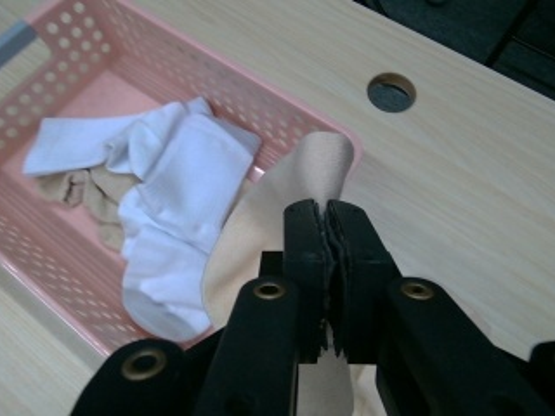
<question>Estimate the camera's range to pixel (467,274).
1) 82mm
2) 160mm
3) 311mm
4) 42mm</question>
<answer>3</answer>
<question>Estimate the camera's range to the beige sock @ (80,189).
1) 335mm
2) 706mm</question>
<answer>1</answer>
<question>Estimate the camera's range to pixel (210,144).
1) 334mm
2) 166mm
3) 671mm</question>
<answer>1</answer>
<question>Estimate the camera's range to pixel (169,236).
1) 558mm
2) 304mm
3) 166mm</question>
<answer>2</answer>
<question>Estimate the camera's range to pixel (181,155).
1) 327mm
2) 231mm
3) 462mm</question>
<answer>1</answer>
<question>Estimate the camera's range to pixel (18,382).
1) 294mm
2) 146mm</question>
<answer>1</answer>
